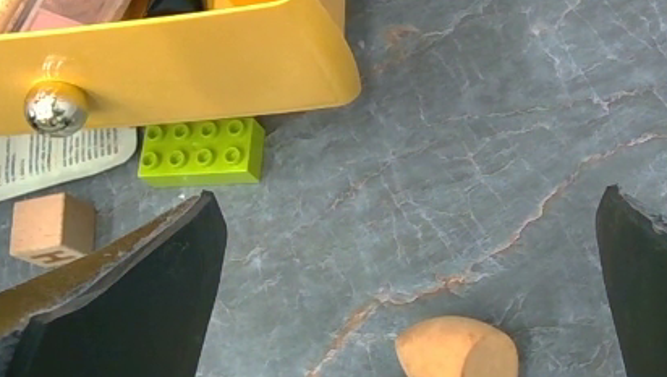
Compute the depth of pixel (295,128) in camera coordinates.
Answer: 39.9 cm
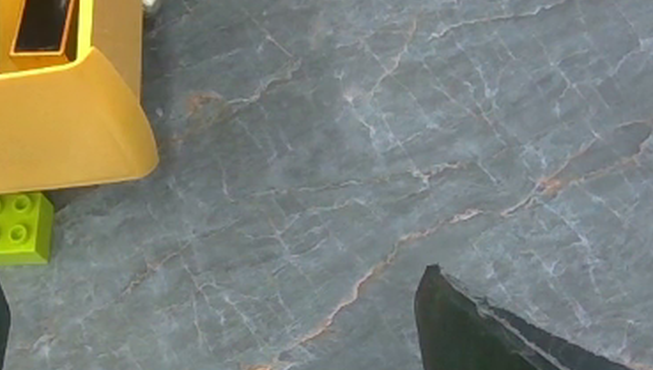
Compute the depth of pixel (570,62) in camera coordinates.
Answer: 40.5 cm
